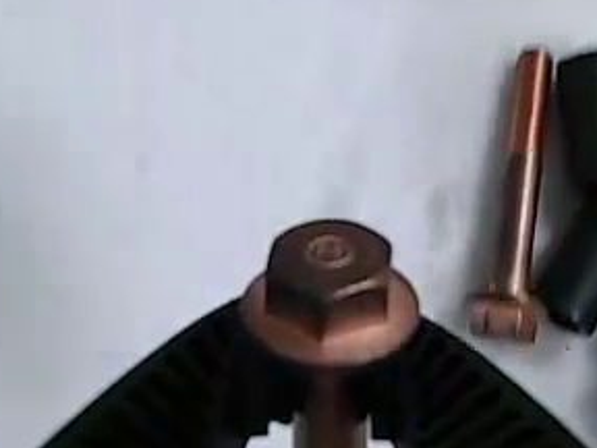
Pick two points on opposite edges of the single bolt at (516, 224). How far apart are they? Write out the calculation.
Physical span ≈ 7.6 cm
Endpoints: (501, 336), (542, 49)
Apparent span = √((542 - 501)² + (336 - 49)²) = 290 px
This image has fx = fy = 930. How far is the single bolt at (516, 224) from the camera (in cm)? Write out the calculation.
Depth = focal length × physical span / apparent span = 930 × 7.6 / 290 = 24.4 cm
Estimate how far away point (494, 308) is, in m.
0.223
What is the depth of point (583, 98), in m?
0.236
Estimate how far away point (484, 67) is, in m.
0.251
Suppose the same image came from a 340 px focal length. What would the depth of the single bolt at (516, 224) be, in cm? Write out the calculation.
Depth = focal length × physical span / apparent span = 340 × 7.6 / 290 = 8.9 cm
